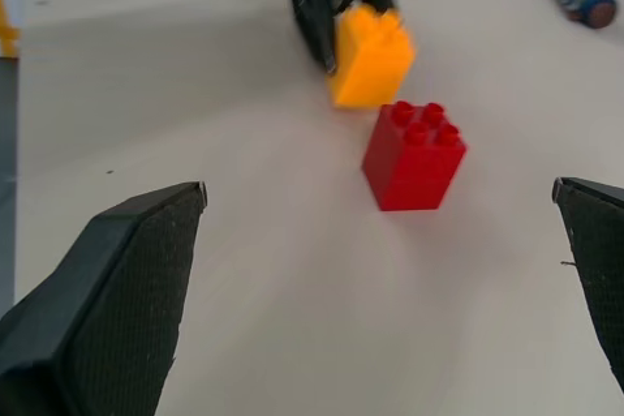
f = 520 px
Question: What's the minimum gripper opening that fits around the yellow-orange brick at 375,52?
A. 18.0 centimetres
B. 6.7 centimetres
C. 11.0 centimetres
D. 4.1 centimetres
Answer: D.

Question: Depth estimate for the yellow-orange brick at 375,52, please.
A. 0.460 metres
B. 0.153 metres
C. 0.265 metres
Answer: C.

